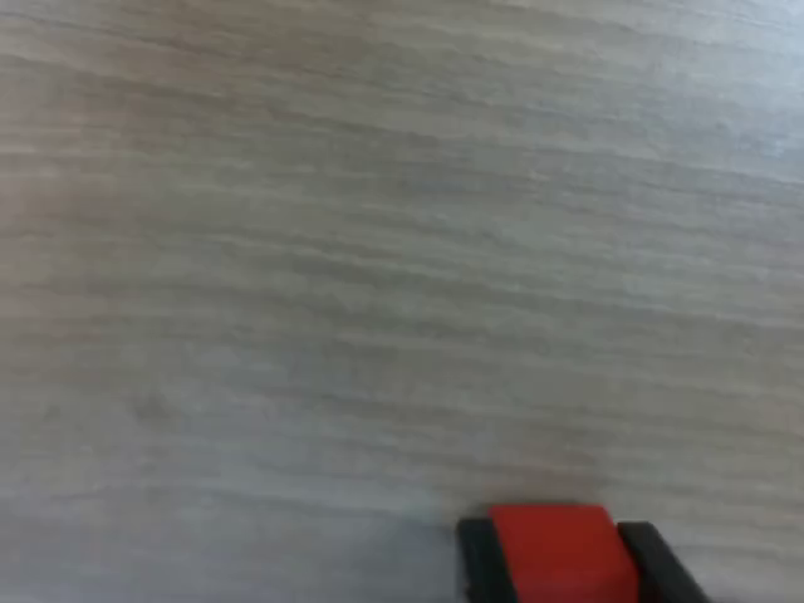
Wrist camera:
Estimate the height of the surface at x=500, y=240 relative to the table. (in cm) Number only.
0.0
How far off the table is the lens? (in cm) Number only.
15.2
